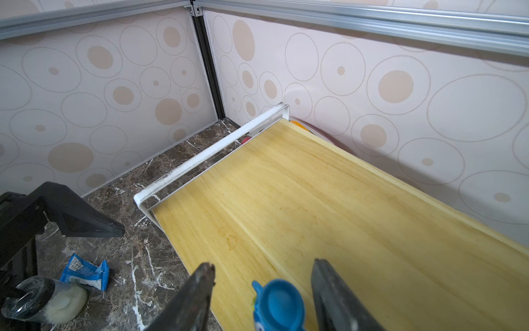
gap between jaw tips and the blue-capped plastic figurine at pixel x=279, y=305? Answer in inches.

0.6 inches

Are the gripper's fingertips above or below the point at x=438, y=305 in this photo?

above

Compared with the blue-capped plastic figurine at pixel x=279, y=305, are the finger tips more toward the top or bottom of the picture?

top

